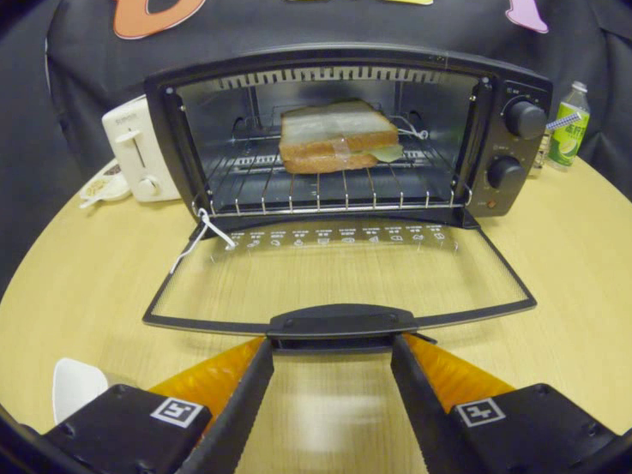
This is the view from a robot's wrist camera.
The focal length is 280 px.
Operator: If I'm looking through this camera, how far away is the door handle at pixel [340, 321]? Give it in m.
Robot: 0.146 m
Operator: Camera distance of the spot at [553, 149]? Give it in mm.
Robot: 325 mm
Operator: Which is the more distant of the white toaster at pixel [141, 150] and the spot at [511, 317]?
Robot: the white toaster at pixel [141, 150]
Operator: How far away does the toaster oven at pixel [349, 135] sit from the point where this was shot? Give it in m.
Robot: 0.215 m
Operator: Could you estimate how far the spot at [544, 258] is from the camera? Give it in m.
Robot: 0.214 m
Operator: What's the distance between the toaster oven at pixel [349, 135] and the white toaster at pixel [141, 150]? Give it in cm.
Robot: 23.9 cm
